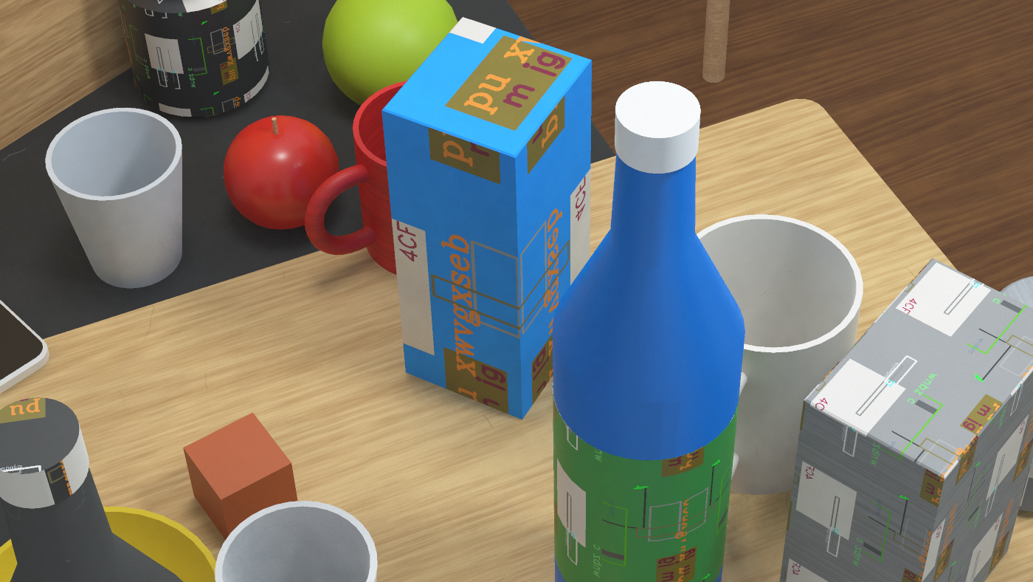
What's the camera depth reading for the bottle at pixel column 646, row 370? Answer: 758 millimeters
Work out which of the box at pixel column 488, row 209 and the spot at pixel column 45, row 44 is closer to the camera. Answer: the box at pixel column 488, row 209
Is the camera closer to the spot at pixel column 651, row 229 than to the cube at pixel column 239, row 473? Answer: yes
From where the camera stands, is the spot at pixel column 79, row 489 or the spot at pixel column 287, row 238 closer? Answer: the spot at pixel column 79, row 489
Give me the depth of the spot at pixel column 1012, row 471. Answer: 865 millimeters
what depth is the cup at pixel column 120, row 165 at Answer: 1072 millimeters
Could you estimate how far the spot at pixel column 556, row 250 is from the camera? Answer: 957 millimeters
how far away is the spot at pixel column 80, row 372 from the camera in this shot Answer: 1026 millimeters
